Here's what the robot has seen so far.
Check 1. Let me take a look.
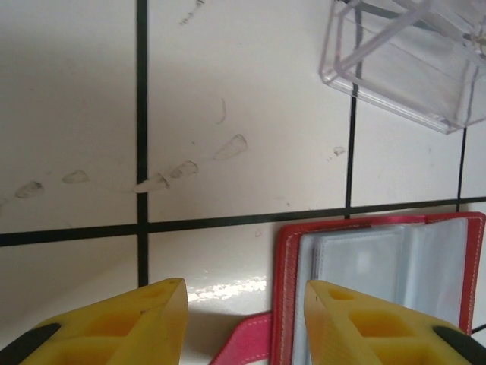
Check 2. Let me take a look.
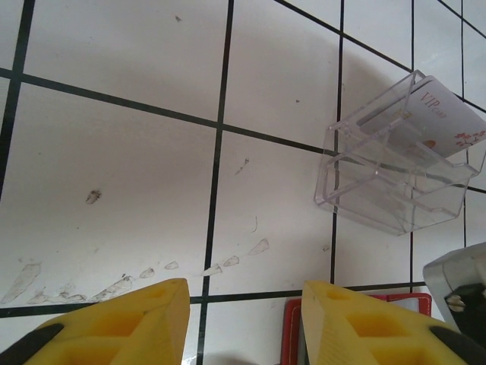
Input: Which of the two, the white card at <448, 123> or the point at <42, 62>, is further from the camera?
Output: white card at <448, 123>
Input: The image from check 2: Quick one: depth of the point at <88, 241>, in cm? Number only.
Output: 14.0
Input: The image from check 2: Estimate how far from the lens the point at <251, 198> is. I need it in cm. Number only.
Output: 18.7
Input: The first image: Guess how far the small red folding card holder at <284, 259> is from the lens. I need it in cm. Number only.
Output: 13.2
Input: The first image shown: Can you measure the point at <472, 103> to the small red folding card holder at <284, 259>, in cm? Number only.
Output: 16.7
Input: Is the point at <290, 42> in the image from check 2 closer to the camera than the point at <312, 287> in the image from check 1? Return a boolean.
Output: false
